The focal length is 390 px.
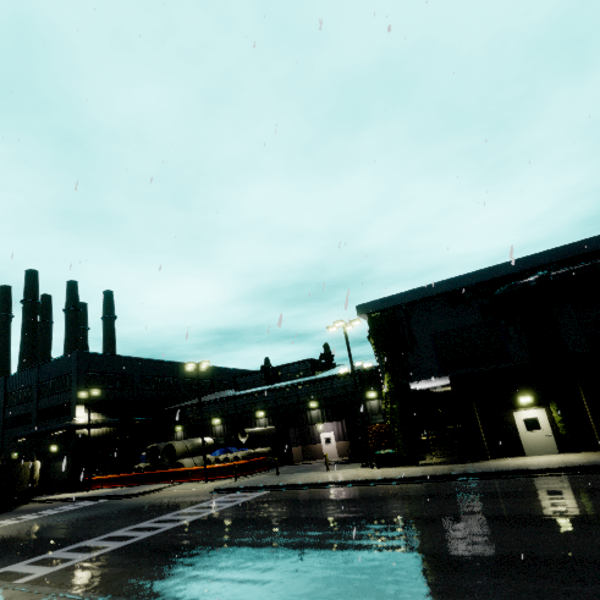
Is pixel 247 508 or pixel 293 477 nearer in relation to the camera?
pixel 247 508

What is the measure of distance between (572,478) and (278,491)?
14098 millimetres

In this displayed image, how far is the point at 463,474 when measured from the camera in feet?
62.5

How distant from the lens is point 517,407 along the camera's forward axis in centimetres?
2292

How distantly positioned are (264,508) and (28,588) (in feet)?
33.7

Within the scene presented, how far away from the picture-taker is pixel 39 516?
79.5 ft

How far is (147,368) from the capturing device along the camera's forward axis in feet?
166

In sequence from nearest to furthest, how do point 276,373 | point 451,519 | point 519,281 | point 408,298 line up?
point 451,519 → point 519,281 → point 408,298 → point 276,373

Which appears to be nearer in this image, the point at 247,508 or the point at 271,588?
the point at 271,588

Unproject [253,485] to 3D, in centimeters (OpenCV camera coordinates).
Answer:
(-301, 1195, 2402)

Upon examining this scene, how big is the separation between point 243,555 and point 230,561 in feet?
1.79

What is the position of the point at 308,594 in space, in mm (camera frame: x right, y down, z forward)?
(158, 6135, 7801)

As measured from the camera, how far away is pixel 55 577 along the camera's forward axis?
35.0ft

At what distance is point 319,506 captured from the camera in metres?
16.6

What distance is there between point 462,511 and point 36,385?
4911 cm

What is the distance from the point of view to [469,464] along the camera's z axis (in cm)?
2170

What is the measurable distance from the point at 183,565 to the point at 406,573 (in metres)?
6.25

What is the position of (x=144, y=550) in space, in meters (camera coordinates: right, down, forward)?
(-5.37, 8.73, 12.59)

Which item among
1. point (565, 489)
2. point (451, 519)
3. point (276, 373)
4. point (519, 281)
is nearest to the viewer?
point (451, 519)

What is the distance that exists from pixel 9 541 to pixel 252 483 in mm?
13797

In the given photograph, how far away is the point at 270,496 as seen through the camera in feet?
68.2

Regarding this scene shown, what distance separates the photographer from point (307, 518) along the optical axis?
1460 centimetres

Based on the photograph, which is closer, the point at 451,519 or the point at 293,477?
the point at 451,519
